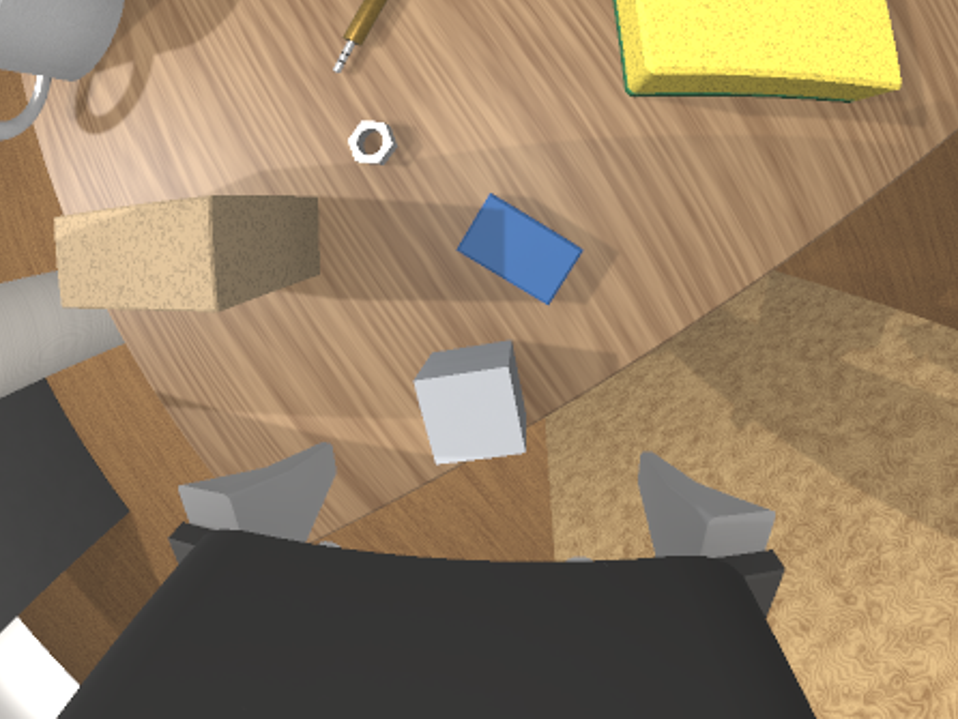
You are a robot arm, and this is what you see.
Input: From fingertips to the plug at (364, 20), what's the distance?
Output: 16.9 centimeters
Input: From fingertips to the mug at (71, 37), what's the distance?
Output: 27.8 centimeters
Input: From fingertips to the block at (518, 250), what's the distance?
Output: 9.0 centimeters
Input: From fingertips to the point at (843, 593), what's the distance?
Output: 41.0 centimeters
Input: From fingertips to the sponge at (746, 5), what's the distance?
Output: 16.6 centimeters
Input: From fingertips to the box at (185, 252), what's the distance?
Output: 10.1 centimeters
